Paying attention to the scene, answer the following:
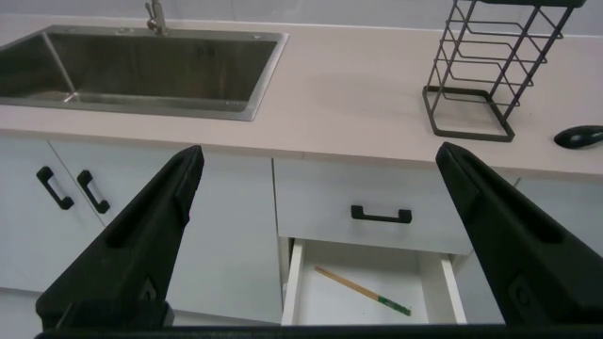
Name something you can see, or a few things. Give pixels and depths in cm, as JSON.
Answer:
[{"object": "rack", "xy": [490, 65], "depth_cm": 70.7}, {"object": "chopstick", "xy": [363, 289], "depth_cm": 71.5}, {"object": "spoon", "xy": [579, 137], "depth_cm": 45.5}, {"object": "drawer", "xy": [396, 273], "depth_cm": 74.5}]

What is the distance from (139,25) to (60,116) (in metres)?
0.503

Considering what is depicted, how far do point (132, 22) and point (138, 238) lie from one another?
1.070 meters

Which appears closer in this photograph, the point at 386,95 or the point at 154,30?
the point at 386,95

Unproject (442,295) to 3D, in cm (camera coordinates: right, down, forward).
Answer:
(27.8, 23.5, 61.2)

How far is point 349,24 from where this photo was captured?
2.938 feet

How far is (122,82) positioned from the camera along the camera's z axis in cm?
90.0

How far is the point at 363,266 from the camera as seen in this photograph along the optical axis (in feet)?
2.485

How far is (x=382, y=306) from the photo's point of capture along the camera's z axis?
690mm

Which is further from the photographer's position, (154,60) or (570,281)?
(154,60)

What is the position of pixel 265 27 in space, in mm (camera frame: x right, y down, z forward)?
(-106, -430, 886)

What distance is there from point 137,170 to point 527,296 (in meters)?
0.566

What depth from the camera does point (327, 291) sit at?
2.333 feet

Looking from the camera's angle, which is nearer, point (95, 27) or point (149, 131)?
point (149, 131)

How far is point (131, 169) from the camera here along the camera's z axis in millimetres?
529

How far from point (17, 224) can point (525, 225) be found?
93.2cm

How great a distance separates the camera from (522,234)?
0.270 feet

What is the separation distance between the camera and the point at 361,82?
2.027 feet
